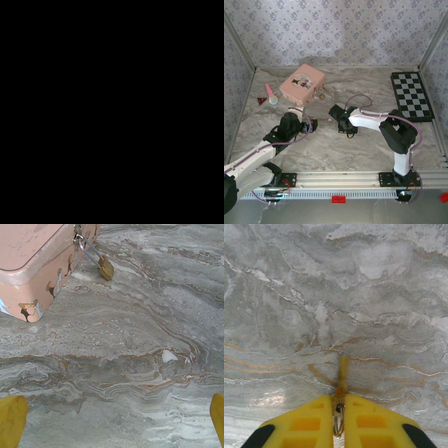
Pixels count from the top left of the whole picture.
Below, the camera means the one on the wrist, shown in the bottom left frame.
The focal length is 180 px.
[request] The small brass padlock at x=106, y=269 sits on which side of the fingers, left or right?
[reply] left
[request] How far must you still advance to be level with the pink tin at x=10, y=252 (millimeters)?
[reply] 121 mm
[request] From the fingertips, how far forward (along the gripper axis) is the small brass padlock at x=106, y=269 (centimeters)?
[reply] 22.7 cm
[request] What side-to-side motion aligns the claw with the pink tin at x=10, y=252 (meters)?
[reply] left 0.103 m
